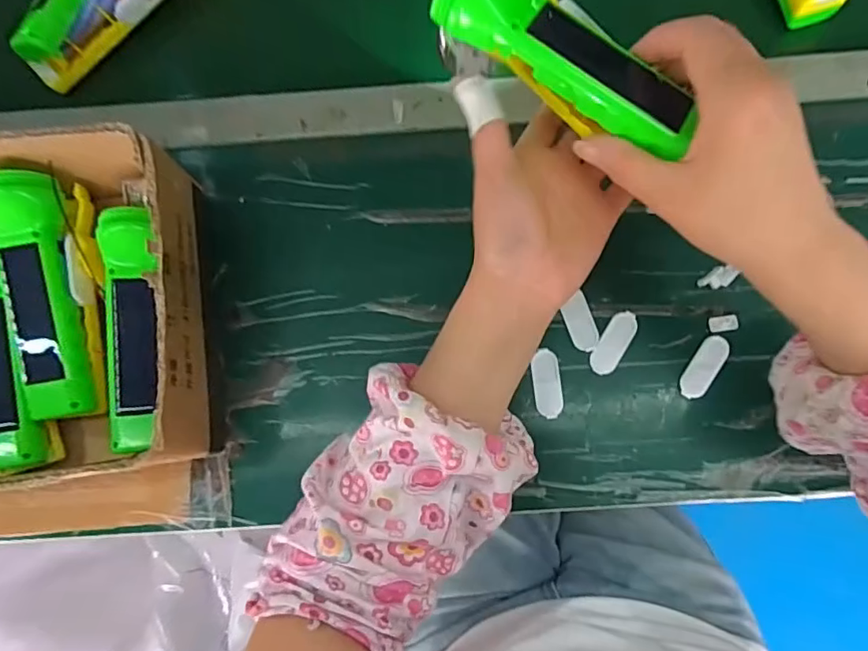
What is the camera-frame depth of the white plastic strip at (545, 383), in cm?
39.3
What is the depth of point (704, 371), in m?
0.392
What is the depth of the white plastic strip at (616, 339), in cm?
39.6
